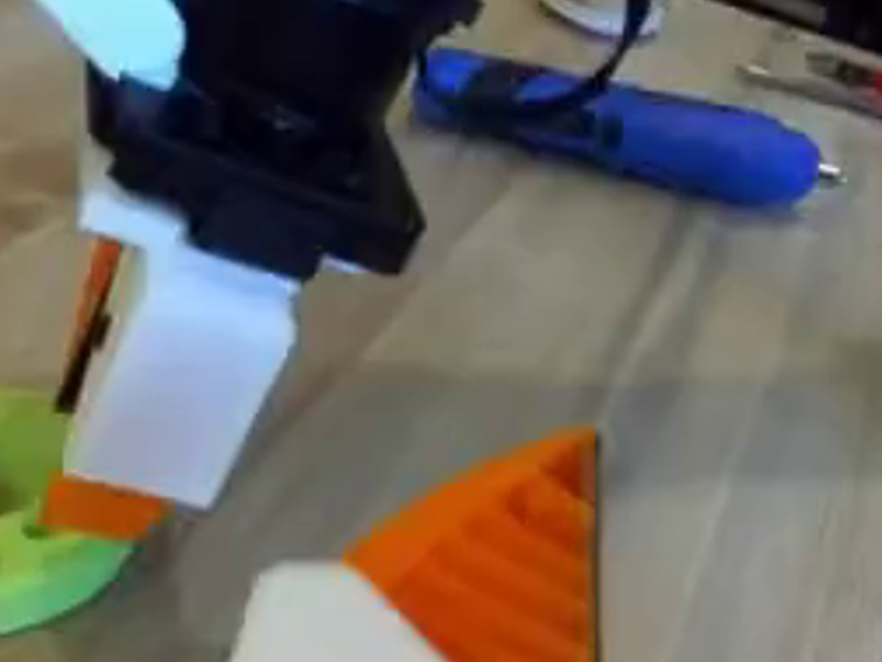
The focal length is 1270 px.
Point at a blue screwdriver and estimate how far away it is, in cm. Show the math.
Pixel: (715, 152)
Edge pixels: (618, 174), (636, 88)
Span in pixels = √((636 - 618)² + (174 - 88)²) = 88 px
True span ≈ 4.3 cm
Depth = focal length · true span / span in pixels = 1270 · 4.3 / 88 = 62.1 cm
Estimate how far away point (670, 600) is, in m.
0.41
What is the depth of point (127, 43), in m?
0.25
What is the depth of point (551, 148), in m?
0.65
